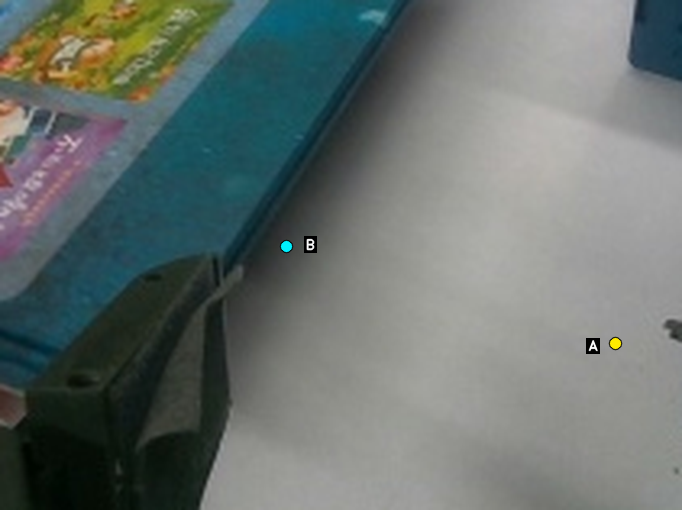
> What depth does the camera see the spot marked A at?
5.9 inches.
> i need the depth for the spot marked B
Around 7.3 inches.
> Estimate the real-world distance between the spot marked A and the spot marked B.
Estimated: 3.3 inches.
